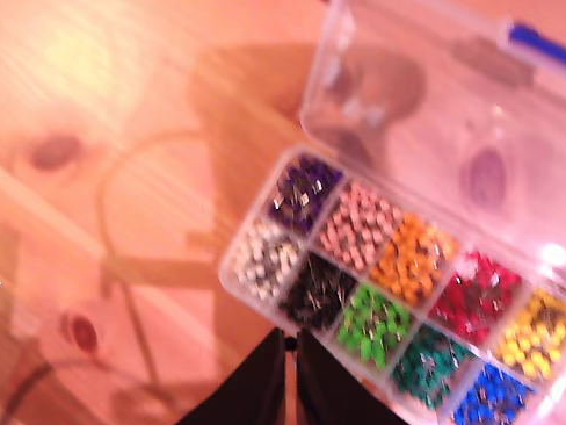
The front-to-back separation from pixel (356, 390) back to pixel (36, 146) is 15.1 centimetres.
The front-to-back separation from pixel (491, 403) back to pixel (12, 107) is 6.1 centimetres.
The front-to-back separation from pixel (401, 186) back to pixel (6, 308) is 4.7 centimetres.
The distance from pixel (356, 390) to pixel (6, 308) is 21.1 centimetres.
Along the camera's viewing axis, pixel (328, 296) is 20.4 centimetres out.
